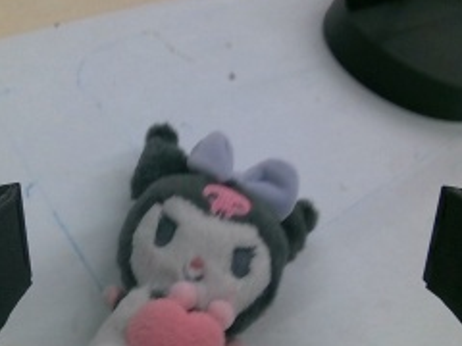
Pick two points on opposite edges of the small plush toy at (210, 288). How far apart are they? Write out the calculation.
Physical span ≈ 5.6 cm
Opposite edges: (118, 262), (267, 305)
Apparent span = √((267 − 118)² + (305 − 262)²) = 155 px
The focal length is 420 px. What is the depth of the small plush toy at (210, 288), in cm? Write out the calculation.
Distance from the camera = focal length × physical span / apparent span = 420 × 5.6 / 155 = 15.2 cm
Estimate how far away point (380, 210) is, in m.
0.232
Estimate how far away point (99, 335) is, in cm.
12.6
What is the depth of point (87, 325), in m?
0.170
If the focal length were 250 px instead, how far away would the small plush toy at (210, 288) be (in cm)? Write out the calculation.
Distance from the camera = focal length × physical span / apparent span = 250 × 5.6 / 155 = 9.0 cm
